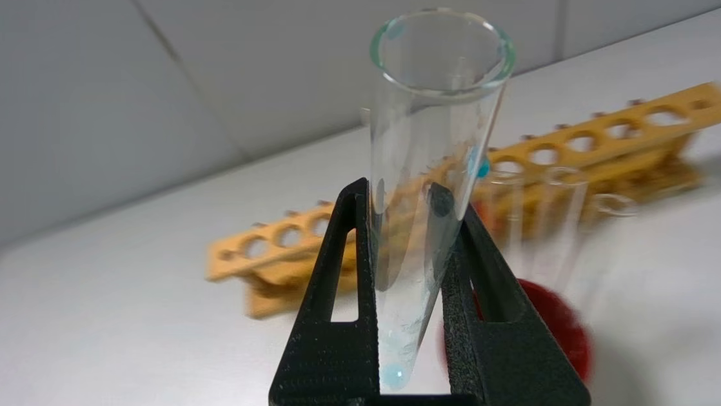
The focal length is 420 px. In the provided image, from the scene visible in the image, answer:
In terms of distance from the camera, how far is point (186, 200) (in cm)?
54.0

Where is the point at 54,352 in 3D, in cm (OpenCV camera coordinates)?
(-33.1, 16.2, 44.7)

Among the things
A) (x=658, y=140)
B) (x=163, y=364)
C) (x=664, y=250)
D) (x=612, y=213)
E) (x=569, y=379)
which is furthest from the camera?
(x=163, y=364)

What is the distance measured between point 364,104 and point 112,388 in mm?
402

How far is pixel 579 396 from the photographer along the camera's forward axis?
64 mm

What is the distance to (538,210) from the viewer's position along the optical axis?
1.210 ft

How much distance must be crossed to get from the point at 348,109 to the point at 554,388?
1.546 ft

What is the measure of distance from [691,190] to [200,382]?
0.469 metres

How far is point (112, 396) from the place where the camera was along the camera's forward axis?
0.393 metres

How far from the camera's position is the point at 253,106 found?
0.490 metres

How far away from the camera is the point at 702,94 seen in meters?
0.308

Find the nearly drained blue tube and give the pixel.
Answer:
[430, 172]

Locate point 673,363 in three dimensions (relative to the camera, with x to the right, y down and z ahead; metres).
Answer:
(0.219, 0.112, 0.285)

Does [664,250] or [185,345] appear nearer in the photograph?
[664,250]

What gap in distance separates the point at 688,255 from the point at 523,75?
27.2cm

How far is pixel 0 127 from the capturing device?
45.4 cm

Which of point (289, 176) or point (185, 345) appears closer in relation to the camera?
point (185, 345)

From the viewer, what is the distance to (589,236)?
356 millimetres
